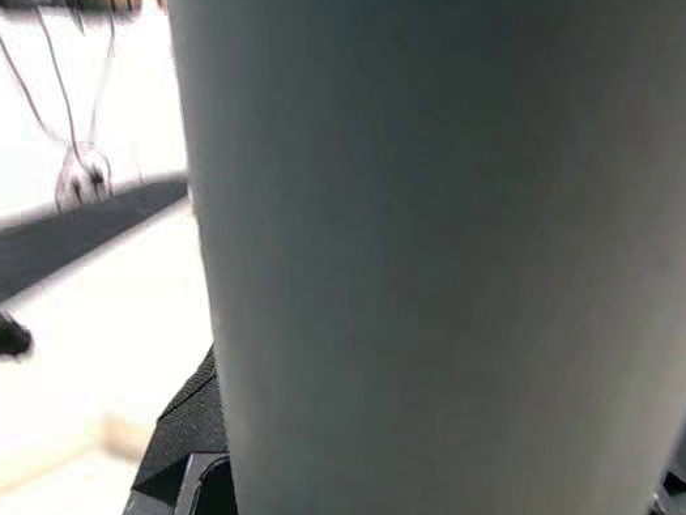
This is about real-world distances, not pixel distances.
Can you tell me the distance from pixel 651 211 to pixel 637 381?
1.9 cm

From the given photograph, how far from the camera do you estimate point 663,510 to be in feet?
0.21

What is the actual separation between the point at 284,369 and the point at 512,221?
27 mm

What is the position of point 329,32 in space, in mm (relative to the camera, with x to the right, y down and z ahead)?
(-1, -17, 38)

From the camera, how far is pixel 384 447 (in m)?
0.05

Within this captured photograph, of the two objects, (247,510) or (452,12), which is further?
(247,510)

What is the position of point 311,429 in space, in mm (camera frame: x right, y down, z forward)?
(-3, 18, 56)

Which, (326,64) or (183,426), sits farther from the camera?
(183,426)

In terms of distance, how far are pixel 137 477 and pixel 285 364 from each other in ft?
0.09

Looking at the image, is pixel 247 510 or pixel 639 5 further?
pixel 247 510

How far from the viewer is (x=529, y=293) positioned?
45mm

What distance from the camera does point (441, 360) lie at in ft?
0.16

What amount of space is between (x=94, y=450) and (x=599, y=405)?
34.5 centimetres

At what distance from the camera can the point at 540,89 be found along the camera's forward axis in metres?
0.04

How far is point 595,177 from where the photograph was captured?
0.04 m

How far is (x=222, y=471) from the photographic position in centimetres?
6.4

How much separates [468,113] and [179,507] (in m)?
0.05

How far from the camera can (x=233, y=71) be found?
0.04m

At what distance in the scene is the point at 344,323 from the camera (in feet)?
0.16

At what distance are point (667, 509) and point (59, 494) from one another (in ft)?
1.07

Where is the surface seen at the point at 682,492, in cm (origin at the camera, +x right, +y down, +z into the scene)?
(4.2, 2.9, 6.6)
